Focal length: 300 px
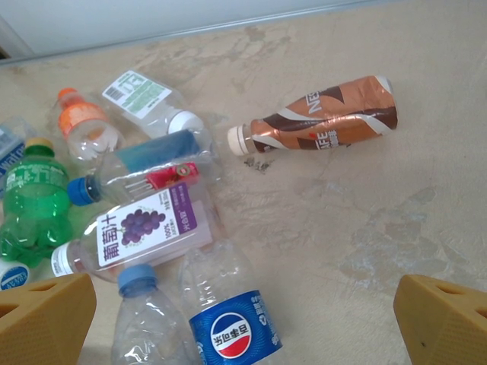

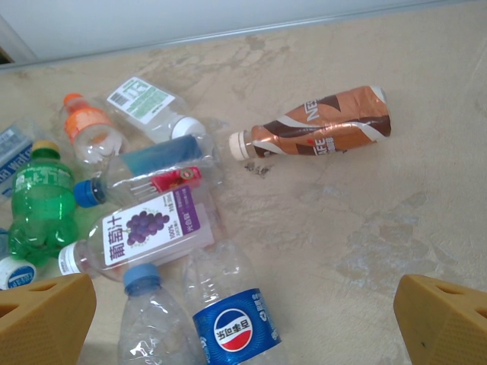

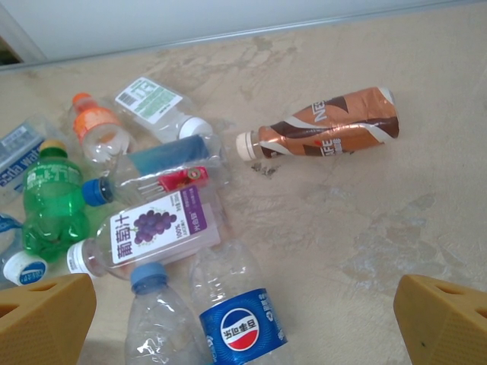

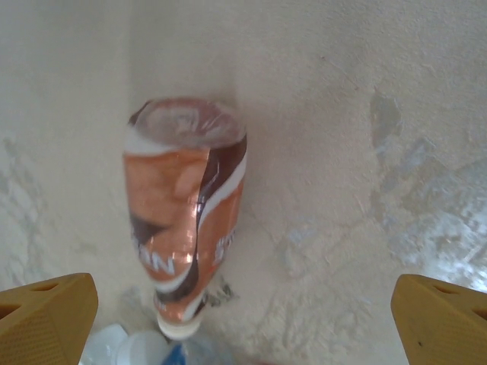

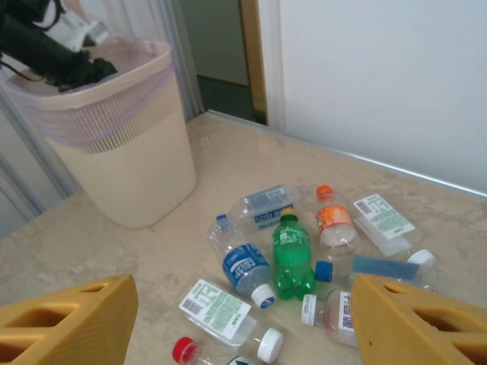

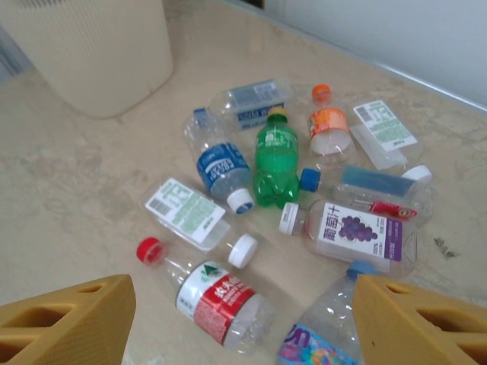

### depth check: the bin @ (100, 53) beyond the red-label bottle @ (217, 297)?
yes

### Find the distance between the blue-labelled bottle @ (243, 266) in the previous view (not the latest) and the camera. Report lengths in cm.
44.0 centimetres

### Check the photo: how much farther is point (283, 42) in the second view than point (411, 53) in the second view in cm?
6.9 centimetres

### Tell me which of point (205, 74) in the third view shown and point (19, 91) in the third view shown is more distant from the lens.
point (19, 91) in the third view shown

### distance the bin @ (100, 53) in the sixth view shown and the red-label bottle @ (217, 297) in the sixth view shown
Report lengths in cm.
37.4 centimetres

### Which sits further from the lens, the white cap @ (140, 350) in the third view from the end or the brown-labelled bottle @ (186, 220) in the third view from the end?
the white cap

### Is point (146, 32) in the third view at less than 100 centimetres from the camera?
yes

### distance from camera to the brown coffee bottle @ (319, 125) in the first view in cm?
28.0 centimetres

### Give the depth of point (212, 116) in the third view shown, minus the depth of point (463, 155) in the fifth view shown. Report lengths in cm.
-20.7 centimetres

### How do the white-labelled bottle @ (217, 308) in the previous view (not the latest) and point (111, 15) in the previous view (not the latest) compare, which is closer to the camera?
the white-labelled bottle @ (217, 308) in the previous view (not the latest)

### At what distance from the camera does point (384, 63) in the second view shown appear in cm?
39.4 centimetres

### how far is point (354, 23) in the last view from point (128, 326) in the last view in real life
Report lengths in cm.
73.3 centimetres

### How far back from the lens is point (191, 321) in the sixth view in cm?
34.3 centimetres

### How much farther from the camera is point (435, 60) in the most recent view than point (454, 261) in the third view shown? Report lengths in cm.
33.1 centimetres

